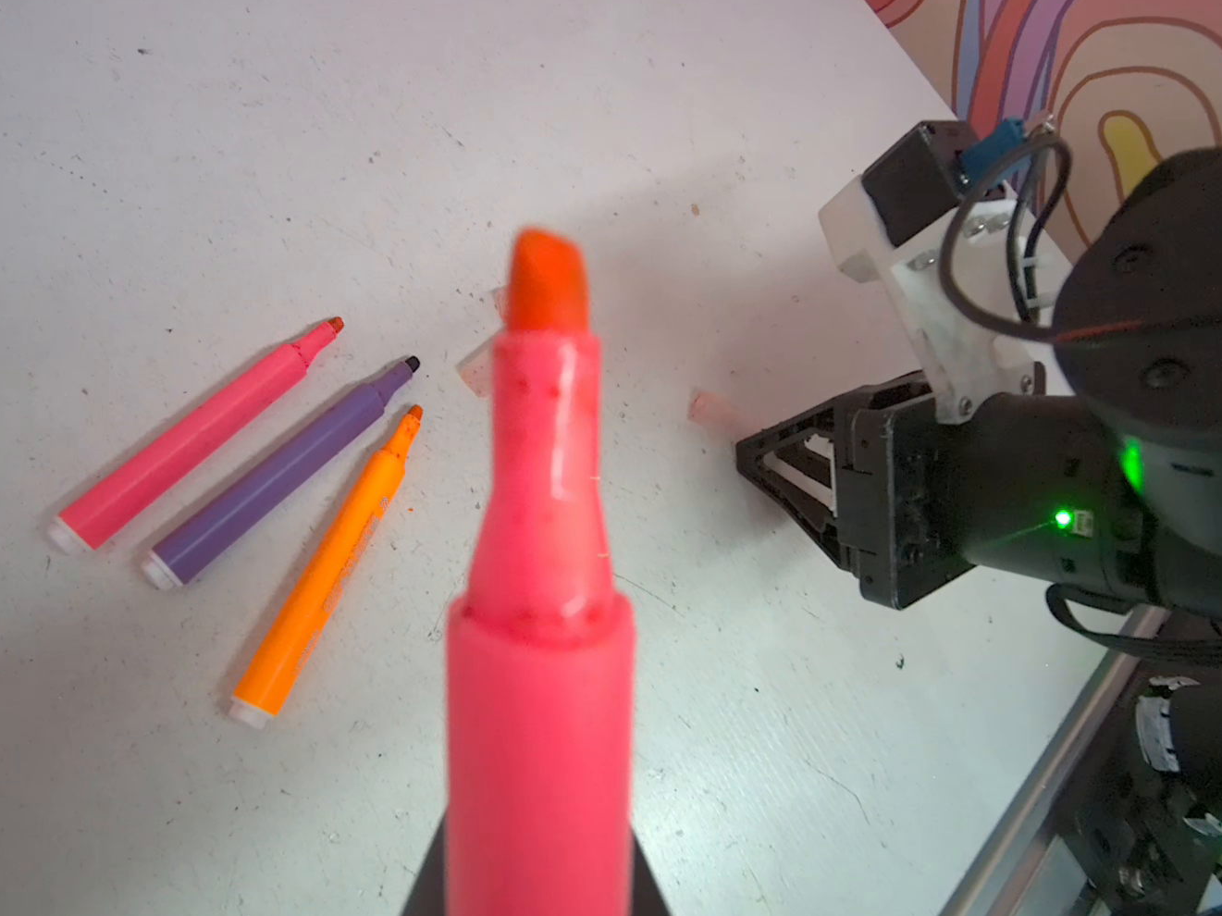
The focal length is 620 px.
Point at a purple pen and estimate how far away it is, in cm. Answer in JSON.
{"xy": [267, 483], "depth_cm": 22.2}
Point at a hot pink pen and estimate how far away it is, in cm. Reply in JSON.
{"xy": [538, 857], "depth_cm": 5.1}
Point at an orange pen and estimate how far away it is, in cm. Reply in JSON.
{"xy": [286, 649], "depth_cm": 20.5}
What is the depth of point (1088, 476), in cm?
17.7
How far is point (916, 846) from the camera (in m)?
0.27
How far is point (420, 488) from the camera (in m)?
0.25
